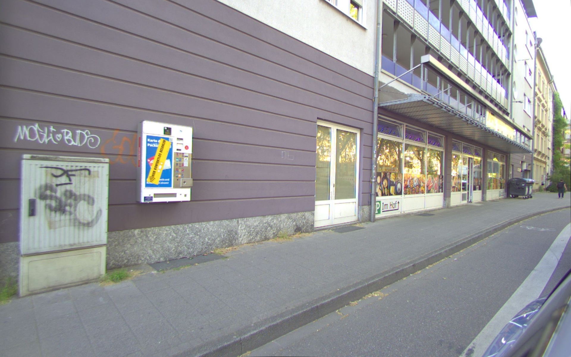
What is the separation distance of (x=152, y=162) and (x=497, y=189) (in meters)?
21.6

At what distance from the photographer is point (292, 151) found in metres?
6.02

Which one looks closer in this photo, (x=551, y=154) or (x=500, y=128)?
(x=500, y=128)

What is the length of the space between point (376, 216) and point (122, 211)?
6665 millimetres

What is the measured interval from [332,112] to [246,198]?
3.08m

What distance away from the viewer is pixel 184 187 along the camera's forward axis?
4.18 m

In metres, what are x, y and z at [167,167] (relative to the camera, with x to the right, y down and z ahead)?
(-1.56, -0.10, 4.02)

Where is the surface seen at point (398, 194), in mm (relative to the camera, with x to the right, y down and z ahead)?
(3812, 602, 9589)

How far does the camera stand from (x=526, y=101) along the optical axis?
25.5 metres

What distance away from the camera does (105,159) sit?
135 inches

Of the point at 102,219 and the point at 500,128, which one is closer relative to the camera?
the point at 102,219

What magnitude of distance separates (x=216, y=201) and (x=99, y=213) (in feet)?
5.73

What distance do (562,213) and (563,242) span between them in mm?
8401

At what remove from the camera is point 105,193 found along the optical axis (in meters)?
3.65

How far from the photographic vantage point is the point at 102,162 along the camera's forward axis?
3.43 metres

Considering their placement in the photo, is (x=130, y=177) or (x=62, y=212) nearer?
(x=62, y=212)

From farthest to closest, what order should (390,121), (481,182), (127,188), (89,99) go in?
(481,182) → (390,121) → (127,188) → (89,99)

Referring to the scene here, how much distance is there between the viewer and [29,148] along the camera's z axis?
127 inches

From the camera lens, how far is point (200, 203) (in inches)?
182

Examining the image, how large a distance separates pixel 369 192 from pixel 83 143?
6650 millimetres

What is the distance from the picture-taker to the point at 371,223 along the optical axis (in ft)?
25.4

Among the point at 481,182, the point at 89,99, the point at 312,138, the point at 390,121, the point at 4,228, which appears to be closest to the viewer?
the point at 4,228

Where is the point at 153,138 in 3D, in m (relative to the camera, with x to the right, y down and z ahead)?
(-1.68, -0.46, 3.87)
